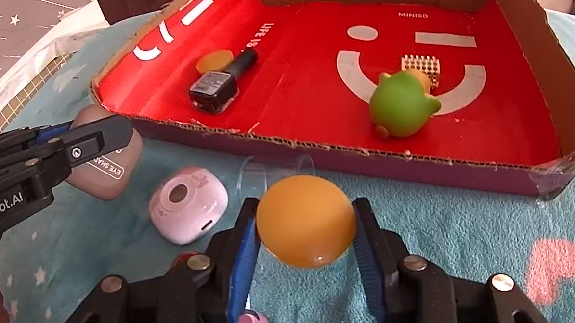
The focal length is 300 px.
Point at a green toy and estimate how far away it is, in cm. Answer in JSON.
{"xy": [401, 105], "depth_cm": 18.0}
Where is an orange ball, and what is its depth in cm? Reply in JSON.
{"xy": [305, 220], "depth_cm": 10.5}
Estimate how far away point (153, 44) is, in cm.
28.0
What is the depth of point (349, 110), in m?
0.224
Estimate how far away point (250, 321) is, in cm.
11.7
